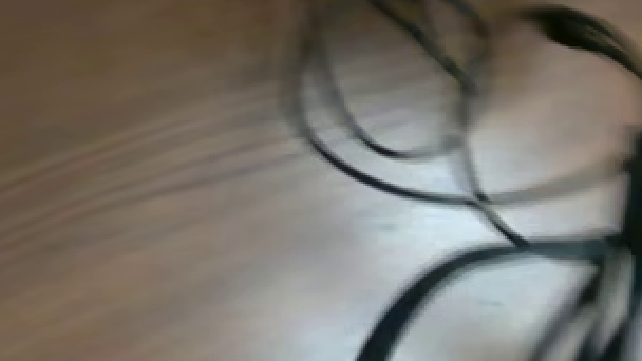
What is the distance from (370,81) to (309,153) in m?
0.05

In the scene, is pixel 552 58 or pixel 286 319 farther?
pixel 552 58

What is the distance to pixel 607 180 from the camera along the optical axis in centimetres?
45.7

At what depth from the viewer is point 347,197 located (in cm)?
34.5

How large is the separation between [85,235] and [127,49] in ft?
0.25

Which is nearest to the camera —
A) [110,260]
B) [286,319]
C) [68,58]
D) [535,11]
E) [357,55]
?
[68,58]

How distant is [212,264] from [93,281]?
53 mm

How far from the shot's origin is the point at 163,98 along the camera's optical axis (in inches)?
11.07

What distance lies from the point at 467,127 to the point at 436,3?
72 millimetres

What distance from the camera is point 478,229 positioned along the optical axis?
0.40 m

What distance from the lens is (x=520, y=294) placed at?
44.5 cm

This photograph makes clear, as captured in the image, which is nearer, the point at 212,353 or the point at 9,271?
the point at 9,271

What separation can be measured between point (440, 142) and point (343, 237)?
74 millimetres

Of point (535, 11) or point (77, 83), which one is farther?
point (535, 11)

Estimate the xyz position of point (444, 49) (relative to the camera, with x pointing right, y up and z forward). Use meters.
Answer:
(0.063, 0.066, 0.350)

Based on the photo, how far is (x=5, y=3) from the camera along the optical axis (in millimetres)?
243

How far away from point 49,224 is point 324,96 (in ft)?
0.43

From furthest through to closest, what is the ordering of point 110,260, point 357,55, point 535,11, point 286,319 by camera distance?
point 535,11
point 286,319
point 357,55
point 110,260

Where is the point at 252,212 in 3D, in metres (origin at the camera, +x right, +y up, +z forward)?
(-0.031, -0.015, 0.318)

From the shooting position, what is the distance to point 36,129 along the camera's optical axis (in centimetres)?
25.9

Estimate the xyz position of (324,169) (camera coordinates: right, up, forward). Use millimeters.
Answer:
(2, 5, 333)

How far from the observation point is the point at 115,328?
11.75 inches

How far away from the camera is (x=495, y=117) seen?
382mm
